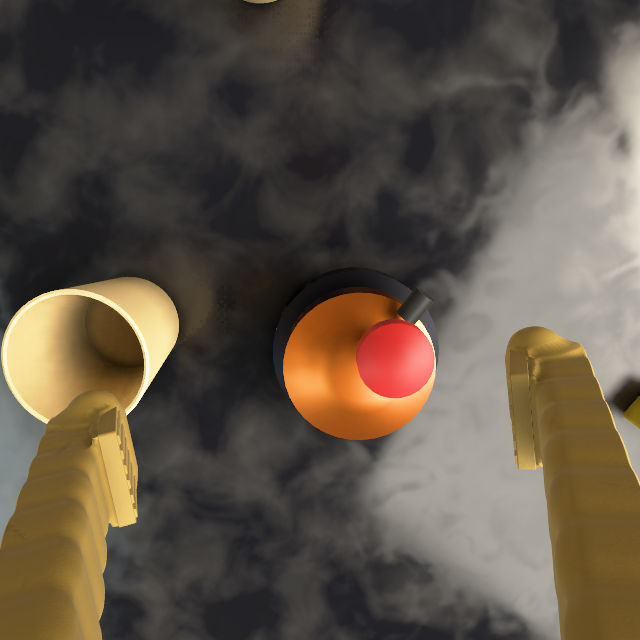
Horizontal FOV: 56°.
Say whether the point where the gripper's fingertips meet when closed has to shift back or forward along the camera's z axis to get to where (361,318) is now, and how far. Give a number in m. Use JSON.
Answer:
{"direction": "forward", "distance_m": 0.088}

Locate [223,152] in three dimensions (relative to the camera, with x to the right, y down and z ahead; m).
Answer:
(-0.057, -0.099, 0.357)

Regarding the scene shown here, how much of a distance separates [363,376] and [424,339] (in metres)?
0.03

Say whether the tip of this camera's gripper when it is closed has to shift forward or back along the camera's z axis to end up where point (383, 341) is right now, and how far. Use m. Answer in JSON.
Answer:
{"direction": "forward", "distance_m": 0.042}

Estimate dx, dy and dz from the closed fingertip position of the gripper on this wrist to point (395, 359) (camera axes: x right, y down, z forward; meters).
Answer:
(0.035, -0.016, 0.042)

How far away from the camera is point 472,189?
36.2cm

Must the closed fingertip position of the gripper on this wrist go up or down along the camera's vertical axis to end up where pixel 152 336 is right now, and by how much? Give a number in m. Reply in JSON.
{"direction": "up", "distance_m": 0.026}

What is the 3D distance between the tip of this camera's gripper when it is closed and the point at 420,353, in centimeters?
6.6

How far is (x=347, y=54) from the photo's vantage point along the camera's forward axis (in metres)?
0.35

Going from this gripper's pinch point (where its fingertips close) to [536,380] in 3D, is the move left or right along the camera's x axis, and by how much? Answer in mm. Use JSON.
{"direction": "right", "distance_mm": 69}

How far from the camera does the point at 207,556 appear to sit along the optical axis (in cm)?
40.9

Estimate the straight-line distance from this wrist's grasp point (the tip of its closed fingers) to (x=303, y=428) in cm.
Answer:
16.5

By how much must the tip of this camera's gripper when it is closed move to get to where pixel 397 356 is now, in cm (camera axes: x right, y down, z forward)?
(3.6, -1.7, 4.2)

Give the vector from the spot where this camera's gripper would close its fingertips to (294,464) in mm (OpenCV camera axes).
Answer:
(-16, 61, 165)

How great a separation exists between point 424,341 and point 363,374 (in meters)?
0.03

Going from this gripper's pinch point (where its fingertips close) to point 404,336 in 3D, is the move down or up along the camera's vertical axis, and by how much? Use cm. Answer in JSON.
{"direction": "up", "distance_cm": 2.6}

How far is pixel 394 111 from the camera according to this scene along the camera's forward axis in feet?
1.16

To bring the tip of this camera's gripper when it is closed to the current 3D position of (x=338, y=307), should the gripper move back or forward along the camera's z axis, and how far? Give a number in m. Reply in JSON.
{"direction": "forward", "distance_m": 0.091}

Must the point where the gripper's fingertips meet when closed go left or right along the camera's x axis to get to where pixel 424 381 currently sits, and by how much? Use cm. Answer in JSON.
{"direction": "right", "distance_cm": 4.9}

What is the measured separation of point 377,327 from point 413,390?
0.112ft
